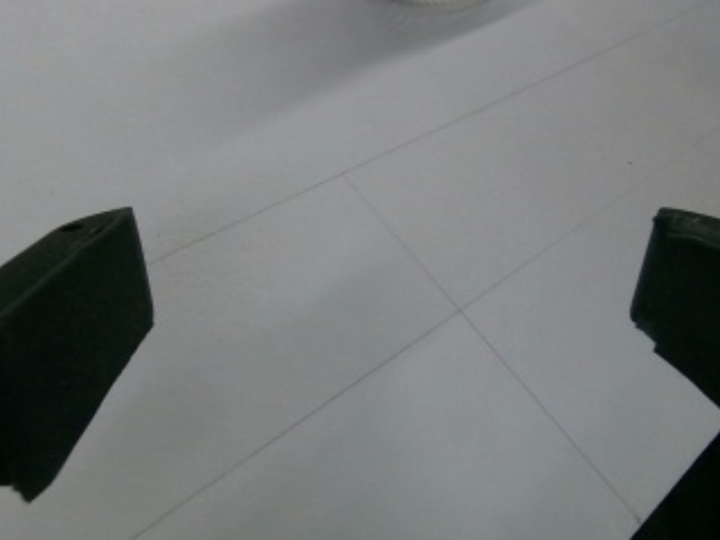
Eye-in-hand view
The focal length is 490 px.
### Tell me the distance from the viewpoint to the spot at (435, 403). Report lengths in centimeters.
Maybe 20.0 cm.

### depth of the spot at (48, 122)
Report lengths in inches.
Somewhere near 9.6 in.

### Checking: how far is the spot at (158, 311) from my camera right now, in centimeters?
It's roughly 20.2 cm from the lens.

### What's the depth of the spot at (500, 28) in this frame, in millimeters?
The camera is 344 mm from the spot at (500, 28).

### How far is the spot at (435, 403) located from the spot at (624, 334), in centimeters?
My estimate is 10.3 cm.

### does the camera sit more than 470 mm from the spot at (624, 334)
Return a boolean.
False

